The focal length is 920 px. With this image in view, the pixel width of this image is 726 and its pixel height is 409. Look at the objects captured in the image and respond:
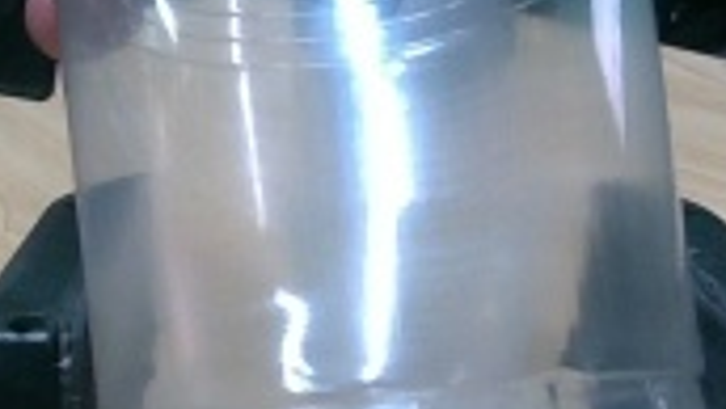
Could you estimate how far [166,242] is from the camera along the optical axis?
71mm

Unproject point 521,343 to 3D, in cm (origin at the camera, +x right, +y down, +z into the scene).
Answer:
(1.2, 1.0, 7.0)

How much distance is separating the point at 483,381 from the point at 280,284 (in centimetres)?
1.7

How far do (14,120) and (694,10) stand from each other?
158.4 centimetres

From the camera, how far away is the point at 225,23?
0.230 feet

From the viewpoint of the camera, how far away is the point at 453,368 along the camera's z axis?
0.069m

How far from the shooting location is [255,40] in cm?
7.0

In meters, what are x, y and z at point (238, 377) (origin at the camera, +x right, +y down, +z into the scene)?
(-0.010, 0.013, 0.069)

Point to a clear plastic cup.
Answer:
[365,103]

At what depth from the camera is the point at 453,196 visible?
71 millimetres

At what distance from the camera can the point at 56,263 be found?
7.9 cm

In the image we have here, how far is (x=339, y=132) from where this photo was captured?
7.0 centimetres

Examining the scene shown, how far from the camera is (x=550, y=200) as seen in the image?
0.238 feet

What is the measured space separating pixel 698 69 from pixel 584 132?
0.483m
